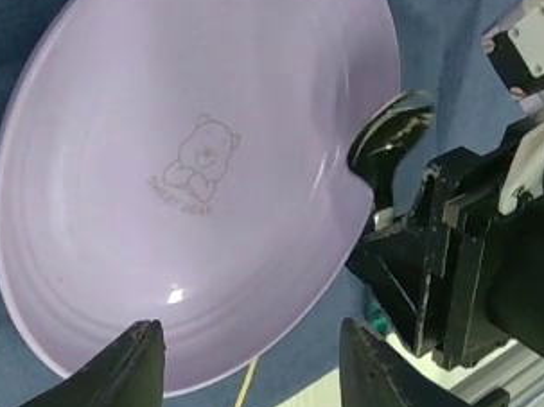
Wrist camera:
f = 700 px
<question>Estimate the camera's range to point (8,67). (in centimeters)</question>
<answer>23.0</answer>
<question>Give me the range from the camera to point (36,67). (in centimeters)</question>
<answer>21.9</answer>
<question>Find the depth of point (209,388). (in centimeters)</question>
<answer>35.8</answer>
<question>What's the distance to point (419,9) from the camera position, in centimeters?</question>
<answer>34.9</answer>
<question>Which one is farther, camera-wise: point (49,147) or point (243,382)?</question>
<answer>point (243,382)</answer>
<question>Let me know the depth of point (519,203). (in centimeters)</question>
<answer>27.6</answer>
